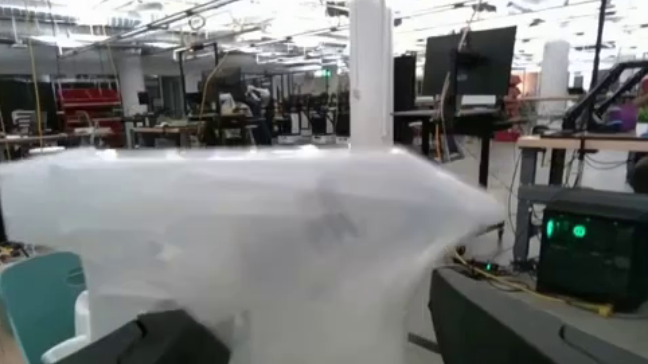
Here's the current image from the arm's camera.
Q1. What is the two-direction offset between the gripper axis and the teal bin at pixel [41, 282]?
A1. Left by 266 millimeters and down by 168 millimeters.

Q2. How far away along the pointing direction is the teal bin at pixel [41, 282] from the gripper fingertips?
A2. Roughly 288 millimeters.

